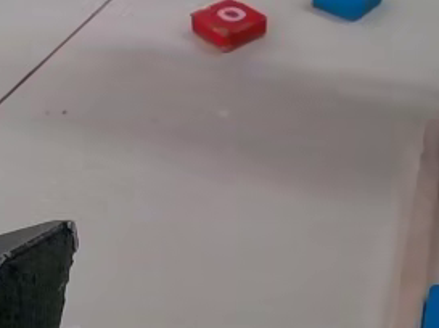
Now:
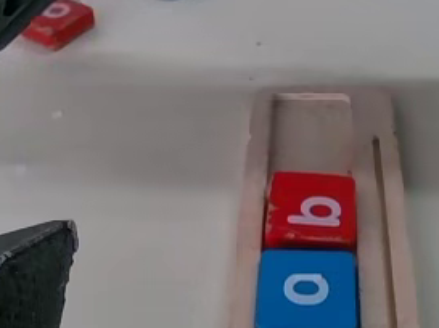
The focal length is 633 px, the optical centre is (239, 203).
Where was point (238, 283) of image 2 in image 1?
[401, 313]
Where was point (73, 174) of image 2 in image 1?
[237, 173]
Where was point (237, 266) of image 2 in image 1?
[400, 295]
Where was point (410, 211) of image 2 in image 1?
out of view
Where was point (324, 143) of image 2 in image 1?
out of view
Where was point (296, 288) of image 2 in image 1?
out of view
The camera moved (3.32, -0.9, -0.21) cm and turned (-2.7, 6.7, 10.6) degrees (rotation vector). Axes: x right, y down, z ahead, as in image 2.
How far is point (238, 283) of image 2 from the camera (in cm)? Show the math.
Same point in image 1: (401, 313)
Lens distortion: small
Without the rotation = (401, 313) rotated by (2.7, -6.7, -10.6) degrees = (338, 256)
Parallax in x = 338 − 238 = 100 px
Pixels from centre = 338 − 239 = 99 px
Depth = (focal length × move right − pixels from centre × move ahead) ÷ parallax = (633 × 3.32 − 99 × (-0.21)) ÷ 100 = (2101.56 − (-20.79)) ÷ 100 = 2122.35 ÷ 100 = 21.2 cm
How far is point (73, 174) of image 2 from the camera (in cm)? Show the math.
Same point in image 1: (237, 173)
Lens distortion: small
Without the rotation = (237, 173) rotated by (2.7, -6.7, -10.6) degrees = (155, 151)
Parallax in x = 155 − 73 = 82 px
Pixels from centre = 155 − 239 = -84 px
Depth = (focal length × move right − pixels from centre × move ahead) ÷ parallax = (633 × 3.32 − (-84) × (-0.21)) ÷ 82 = (2101.56 − 17.64) ÷ 82 = 2083.92 ÷ 82 = 25.4 cm
